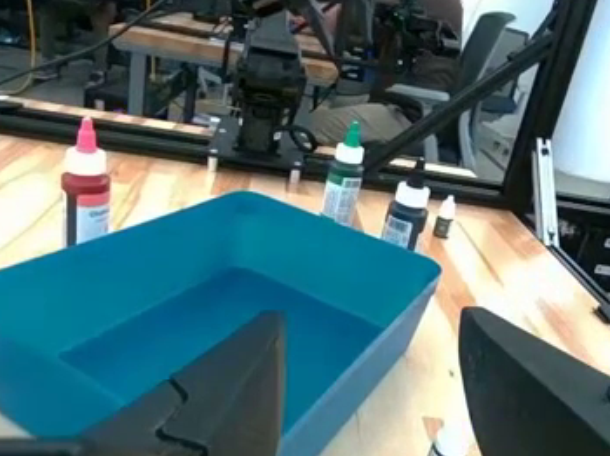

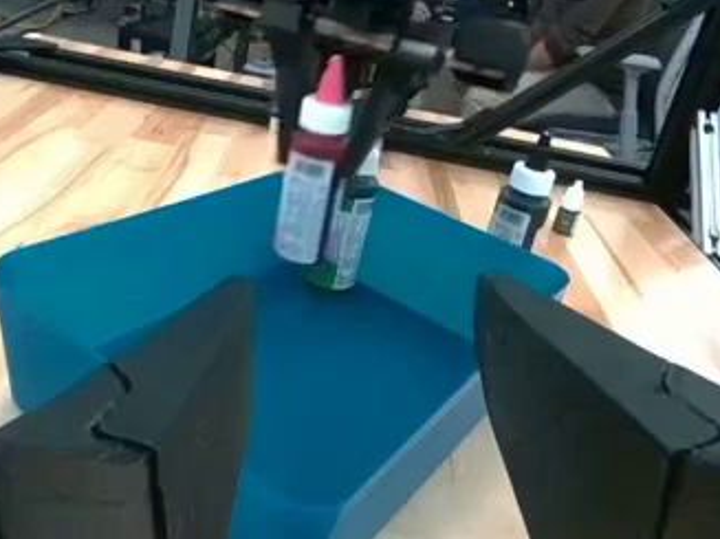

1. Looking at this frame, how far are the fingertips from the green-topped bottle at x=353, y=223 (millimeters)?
338 millimeters.
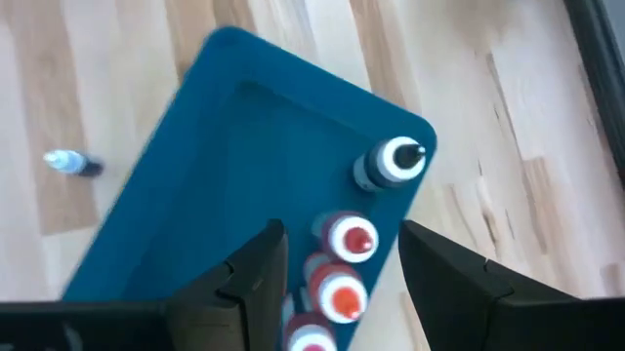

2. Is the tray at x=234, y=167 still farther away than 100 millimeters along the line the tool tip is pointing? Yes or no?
Yes.
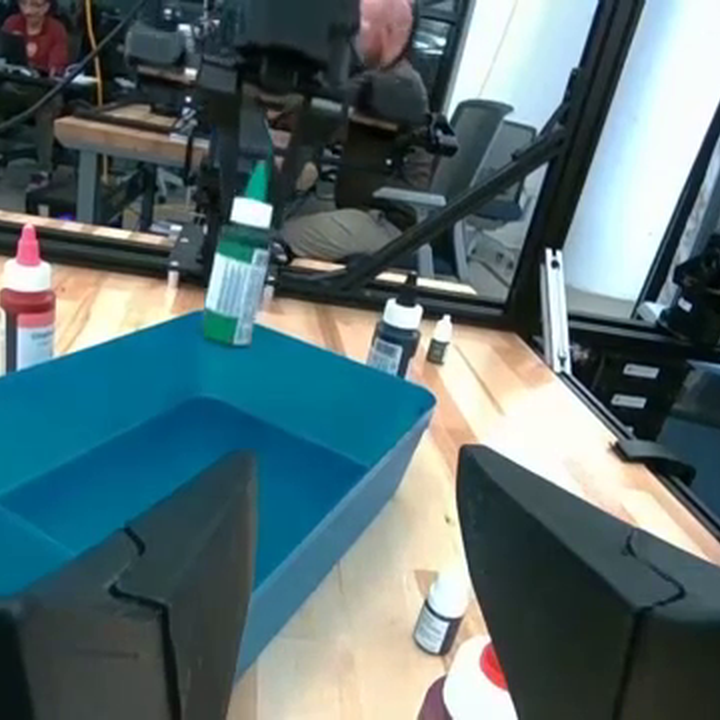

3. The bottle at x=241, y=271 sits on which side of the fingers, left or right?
Left.
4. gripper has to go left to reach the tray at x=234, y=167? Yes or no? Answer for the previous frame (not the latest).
Yes.
